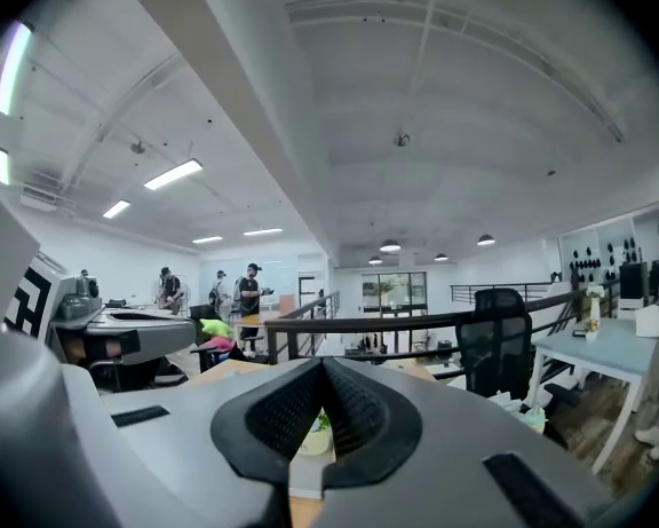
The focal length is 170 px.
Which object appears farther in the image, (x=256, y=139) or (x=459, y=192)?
(x=459, y=192)

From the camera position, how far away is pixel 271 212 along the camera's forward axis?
5047 millimetres

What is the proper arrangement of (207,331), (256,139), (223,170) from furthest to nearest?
(223,170) > (207,331) > (256,139)

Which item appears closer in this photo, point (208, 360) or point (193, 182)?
point (208, 360)

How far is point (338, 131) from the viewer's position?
234.6cm

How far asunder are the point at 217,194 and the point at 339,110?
3.500 meters

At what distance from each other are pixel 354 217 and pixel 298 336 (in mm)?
4923

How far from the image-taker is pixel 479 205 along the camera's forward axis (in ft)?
13.959

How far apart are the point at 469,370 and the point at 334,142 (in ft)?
10.814

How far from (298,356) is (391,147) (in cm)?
337.7

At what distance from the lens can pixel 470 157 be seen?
2565 millimetres

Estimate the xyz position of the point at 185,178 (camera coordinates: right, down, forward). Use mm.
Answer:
(-3120, -1914, 2931)

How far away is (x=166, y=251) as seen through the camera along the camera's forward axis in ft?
13.833

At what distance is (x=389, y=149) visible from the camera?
8.885 feet

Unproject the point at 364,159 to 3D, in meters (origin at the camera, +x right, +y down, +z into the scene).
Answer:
(0.664, -1.992, 3.016)

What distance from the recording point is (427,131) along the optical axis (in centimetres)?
219.4

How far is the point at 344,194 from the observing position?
422.9cm

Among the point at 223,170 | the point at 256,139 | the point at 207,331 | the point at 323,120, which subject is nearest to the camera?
the point at 256,139

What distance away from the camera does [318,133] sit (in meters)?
2.354

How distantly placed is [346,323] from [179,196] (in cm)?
510.5

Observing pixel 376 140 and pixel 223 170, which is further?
pixel 223 170

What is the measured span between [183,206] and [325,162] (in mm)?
4142

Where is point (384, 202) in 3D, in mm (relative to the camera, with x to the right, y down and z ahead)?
(1531, -1718, 4554)
